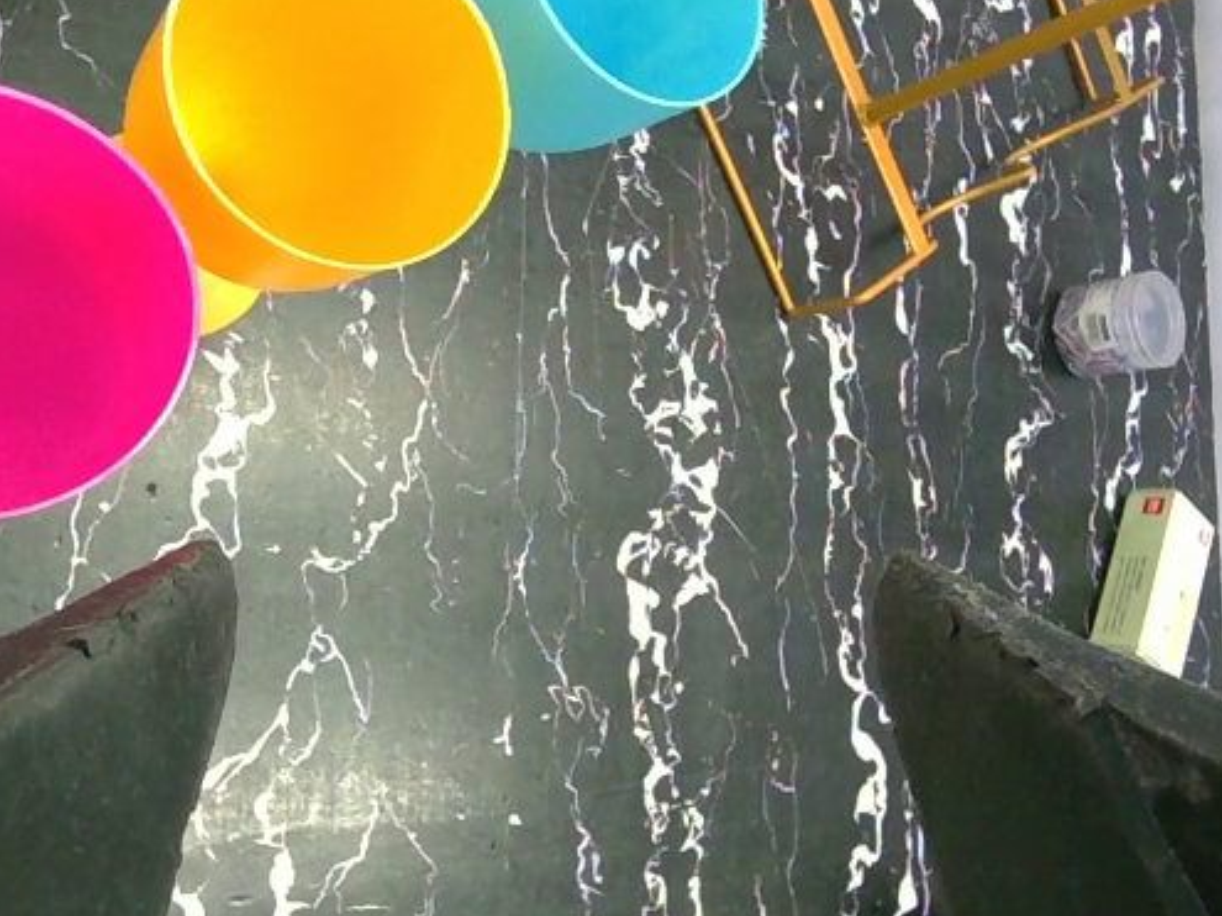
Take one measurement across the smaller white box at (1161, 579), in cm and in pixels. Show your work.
Physical size ≈ 5.8 cm
Edge pixels: (1109, 567), (1200, 589)
Apparent size = √((1200 - 1109)² + (589 - 567)²) = 94 px
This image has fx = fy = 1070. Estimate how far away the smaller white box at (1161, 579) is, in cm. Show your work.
Depth = focal length · physical size / apparent size = 1070 · 5.8 / 94 = 66.0 cm
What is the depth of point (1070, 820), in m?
0.091
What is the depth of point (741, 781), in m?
0.507
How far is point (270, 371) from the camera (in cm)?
39.4
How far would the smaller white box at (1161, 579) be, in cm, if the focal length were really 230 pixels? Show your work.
Depth = focal length · physical size / apparent size = 230 · 5.8 / 94 = 14.2 cm
